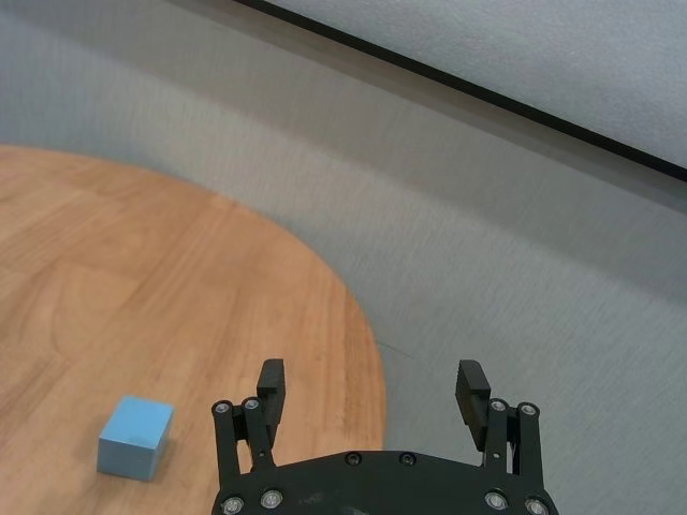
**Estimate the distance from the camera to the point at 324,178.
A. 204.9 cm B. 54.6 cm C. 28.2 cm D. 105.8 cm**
B. 54.6 cm

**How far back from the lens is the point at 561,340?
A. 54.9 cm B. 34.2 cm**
A. 54.9 cm

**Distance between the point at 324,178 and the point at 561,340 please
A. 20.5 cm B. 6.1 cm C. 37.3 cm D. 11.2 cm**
C. 37.3 cm

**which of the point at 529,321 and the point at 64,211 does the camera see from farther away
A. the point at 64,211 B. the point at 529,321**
B. the point at 529,321

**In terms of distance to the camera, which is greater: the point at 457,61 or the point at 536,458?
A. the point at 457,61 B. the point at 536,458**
A. the point at 457,61

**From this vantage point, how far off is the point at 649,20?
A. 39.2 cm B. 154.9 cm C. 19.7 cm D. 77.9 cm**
A. 39.2 cm

